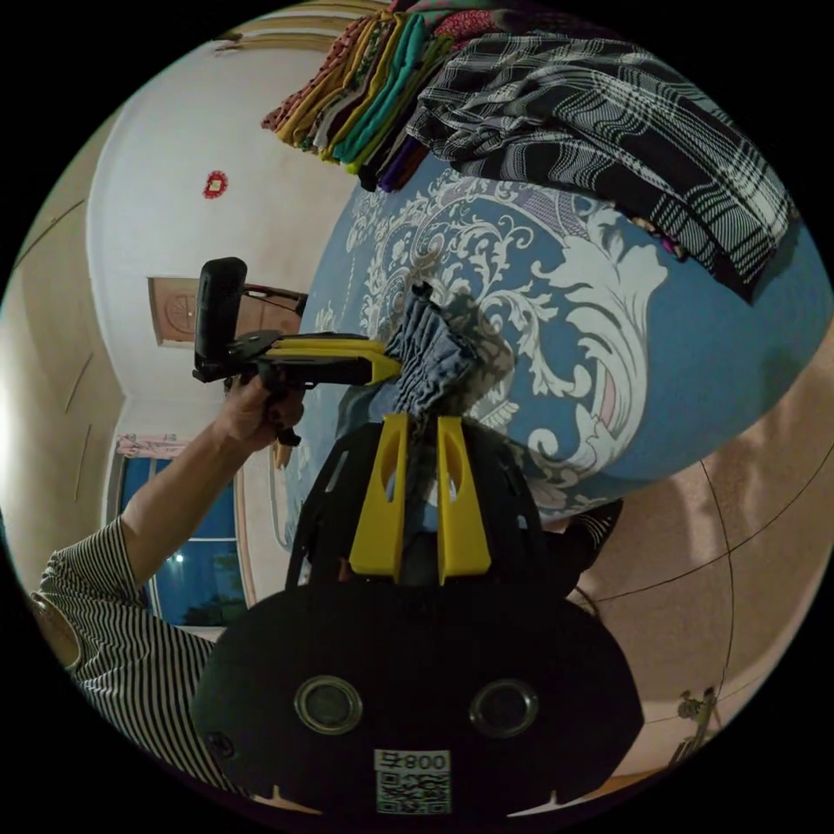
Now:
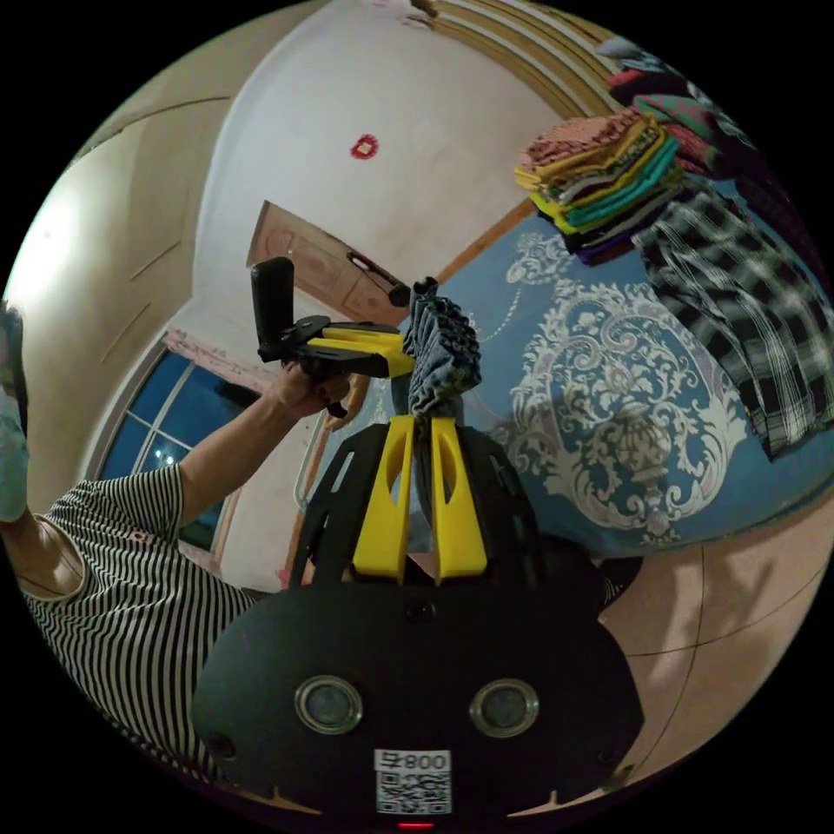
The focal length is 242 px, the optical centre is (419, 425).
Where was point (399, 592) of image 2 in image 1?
on the gripper
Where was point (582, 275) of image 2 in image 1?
[393, 206]
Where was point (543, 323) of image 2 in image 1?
[367, 279]
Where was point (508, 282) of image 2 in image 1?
[347, 253]
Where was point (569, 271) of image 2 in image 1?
[384, 209]
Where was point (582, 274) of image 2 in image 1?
[393, 205]
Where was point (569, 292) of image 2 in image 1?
[384, 231]
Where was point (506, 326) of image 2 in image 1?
[348, 300]
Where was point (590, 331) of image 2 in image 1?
[401, 260]
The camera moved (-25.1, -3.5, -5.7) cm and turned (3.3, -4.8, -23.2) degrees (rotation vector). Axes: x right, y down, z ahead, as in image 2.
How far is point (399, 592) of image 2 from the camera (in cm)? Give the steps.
Same point in image 1: it moves with the camera, so can't triangulate
Depth by eye ≈ 4.8 cm
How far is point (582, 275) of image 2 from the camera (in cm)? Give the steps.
Same point in image 1: (393, 206)
Lens distortion: too large to triangulate
Depth by eye ≈ 45.6 cm
